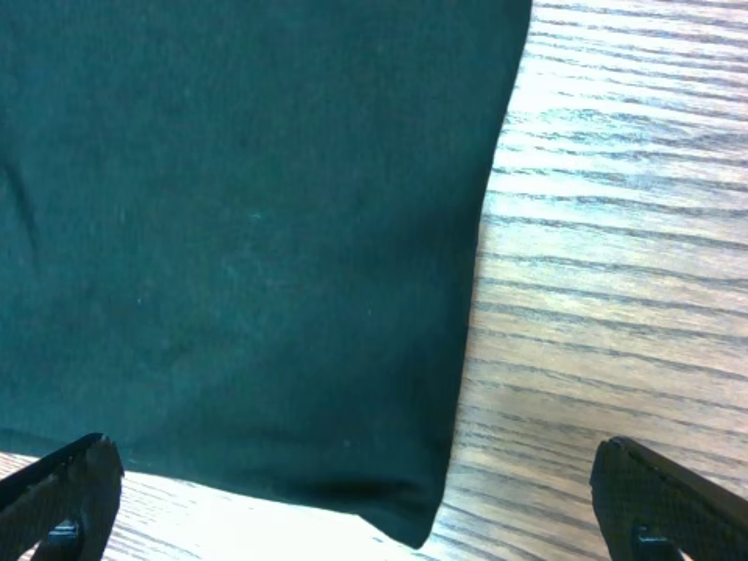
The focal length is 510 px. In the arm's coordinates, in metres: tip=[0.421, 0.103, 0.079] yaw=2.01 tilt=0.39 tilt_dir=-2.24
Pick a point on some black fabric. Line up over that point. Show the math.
Black fabric: pixel (184, 173)
Spot straight below the gripper: (399, 359)
Error right in the picture ≈ -0.082 m
Error up in the picture ≈ 0.066 m
Picture right, in the arm's axes = (cos(yaw), sin(yaw)) = (cos(2.01), sin(2.01)) = (-0.425, 0.905)
Picture up, in the arm's axes = (-sin(yaw), cos(yaw)) = (-0.905, -0.425)
Move = error right × picture right + error up × picture up = -0.082 × (-0.425, 0.905) + 0.066 × (-0.905, -0.425) = (-0.025, -0.102) m
New position = tip + move = (0.421, 0.103) + (-0.025, -0.102) = (0.396, 0.001) m
Distance to move = √((-0.025)² + (-0.102)²) = 0.105 m
Lined up before the move (within 0.02 m)? 0.105 ≥ 0.02, so no
